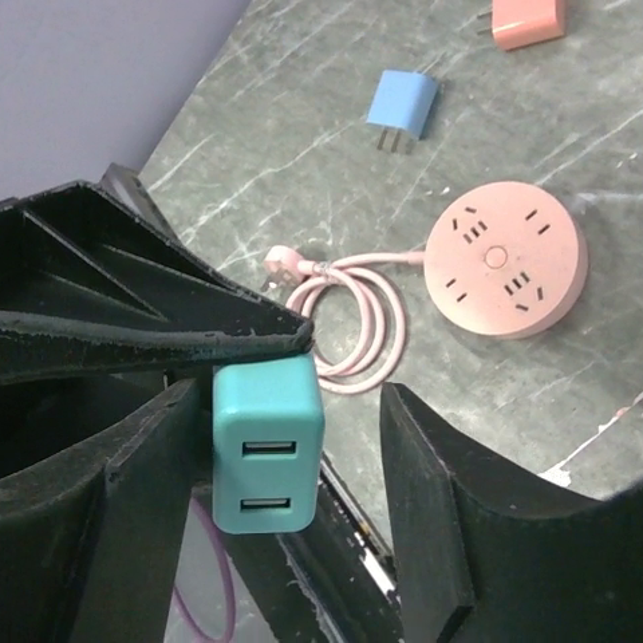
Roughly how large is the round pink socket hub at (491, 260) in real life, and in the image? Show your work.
Actual span ≈ 10.2 cm
Endpoints: (425, 260), (587, 260)
Span in the image = 587 - 425 = 162 px
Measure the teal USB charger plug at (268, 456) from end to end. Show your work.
Actual span ≈ 4.3 cm
Endpoints: (268, 362), (268, 532)
Span in the image = 532 - 362 = 170 px
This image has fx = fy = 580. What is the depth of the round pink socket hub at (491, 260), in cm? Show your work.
Distance from the camera = focal length * actual span / span in the image = 580 * 10.2 / 162 = 36.5 cm
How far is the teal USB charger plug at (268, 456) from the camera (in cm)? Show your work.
Distance from the camera = focal length * actual span / span in the image = 580 * 4.3 / 170 = 14.7 cm
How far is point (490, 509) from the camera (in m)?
0.07
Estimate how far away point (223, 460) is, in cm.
13.4
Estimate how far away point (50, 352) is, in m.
0.13
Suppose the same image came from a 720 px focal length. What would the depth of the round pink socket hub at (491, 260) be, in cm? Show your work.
Distance from the camera = focal length * actual span / span in the image = 720 * 10.2 / 162 = 45.3 cm
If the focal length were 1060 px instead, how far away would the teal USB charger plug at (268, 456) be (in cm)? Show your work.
Distance from the camera = focal length * actual span / span in the image = 1060 * 4.3 / 170 = 26.8 cm
